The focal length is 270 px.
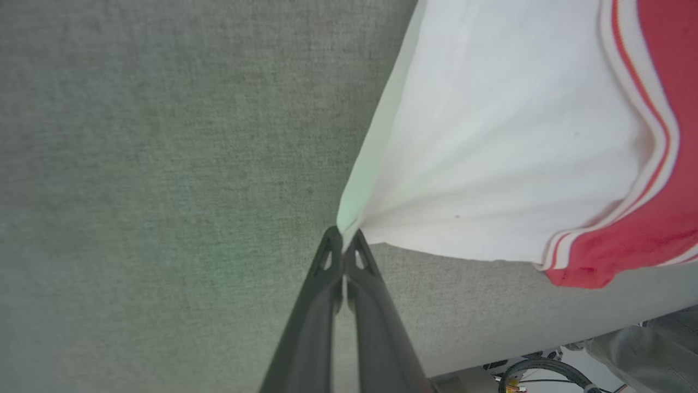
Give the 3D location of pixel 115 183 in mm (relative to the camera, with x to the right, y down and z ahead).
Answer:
(-87, -2, 96)

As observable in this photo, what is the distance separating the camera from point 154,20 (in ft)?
0.27

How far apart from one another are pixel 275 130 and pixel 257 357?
120 millimetres

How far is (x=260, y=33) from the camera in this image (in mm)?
88

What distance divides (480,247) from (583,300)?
12.0cm

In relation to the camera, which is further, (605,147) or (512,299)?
(512,299)

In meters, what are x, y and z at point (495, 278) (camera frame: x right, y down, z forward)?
(0.079, 0.048, 0.142)

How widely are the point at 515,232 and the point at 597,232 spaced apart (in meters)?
0.05

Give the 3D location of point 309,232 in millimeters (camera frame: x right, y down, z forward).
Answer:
(-17, 19, 115)

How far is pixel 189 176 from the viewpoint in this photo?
99 mm

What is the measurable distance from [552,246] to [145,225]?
0.19m

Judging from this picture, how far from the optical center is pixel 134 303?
11.6cm

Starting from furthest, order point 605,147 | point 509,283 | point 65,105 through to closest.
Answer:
point 509,283 > point 605,147 > point 65,105

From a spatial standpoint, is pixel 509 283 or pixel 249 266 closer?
pixel 249 266

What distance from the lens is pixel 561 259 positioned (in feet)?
0.45

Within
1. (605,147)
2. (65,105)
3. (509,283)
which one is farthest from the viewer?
(509,283)

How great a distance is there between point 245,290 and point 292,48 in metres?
0.10

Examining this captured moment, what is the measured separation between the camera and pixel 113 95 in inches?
3.46

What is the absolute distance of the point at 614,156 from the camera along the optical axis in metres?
0.12

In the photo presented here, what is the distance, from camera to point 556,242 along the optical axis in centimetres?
13.2

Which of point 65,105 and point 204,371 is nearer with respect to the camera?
point 65,105

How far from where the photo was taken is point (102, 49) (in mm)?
84
